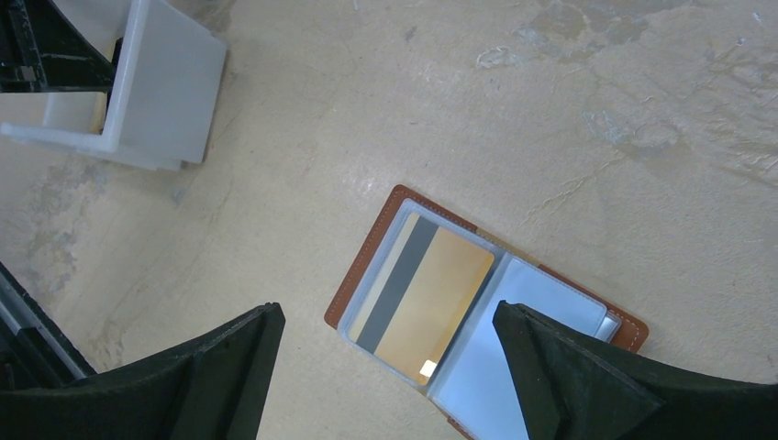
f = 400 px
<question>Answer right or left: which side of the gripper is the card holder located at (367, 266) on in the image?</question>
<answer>left</answer>
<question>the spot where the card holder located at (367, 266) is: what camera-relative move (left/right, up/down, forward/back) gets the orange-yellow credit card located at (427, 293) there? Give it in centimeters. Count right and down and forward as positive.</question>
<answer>(-3.6, -1.2, 3.5)</answer>
